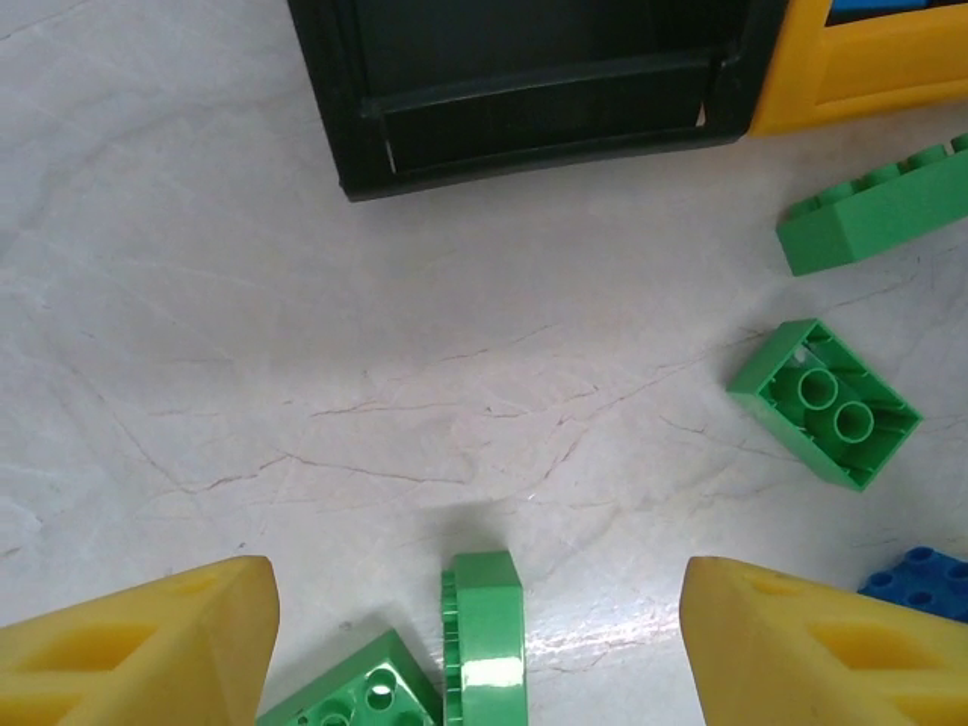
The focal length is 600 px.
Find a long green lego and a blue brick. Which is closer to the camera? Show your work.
Long green lego: at (481, 598), depth ~ 17.0 cm
Blue brick: at (929, 581), depth ~ 19.2 cm
Comparison: 17.0 < 19.2
Answer: long green lego
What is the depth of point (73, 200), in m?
0.19
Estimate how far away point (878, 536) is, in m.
0.21
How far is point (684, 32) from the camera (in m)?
0.18
